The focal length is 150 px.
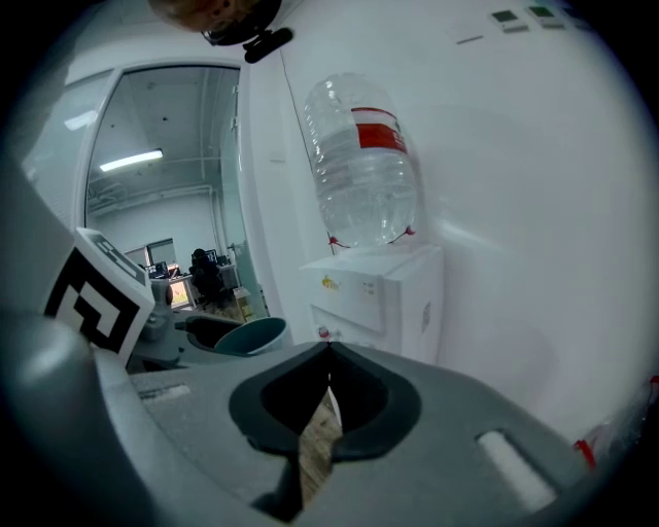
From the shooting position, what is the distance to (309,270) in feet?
1.221

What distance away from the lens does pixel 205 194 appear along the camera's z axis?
3.084 m

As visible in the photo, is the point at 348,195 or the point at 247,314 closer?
the point at 348,195

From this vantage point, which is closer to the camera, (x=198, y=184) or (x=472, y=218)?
(x=472, y=218)

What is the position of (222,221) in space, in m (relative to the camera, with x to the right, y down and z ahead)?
(-2.693, -1.039, 3.386)

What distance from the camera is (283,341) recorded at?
0.451 ft

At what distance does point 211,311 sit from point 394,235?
352.2cm

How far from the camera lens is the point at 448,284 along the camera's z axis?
0.373 meters

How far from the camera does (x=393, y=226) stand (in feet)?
1.008

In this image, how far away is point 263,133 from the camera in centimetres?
74.4

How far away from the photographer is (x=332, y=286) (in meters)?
0.316

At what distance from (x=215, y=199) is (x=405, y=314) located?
14.940ft

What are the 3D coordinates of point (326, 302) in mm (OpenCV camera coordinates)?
(-7, 88, 345)

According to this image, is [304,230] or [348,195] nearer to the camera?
[348,195]

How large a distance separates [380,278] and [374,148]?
0.243 m

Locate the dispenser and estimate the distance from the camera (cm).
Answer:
(375, 293), 23.4 cm

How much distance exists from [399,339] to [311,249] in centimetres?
68.2

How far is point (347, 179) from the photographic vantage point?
0.279 metres
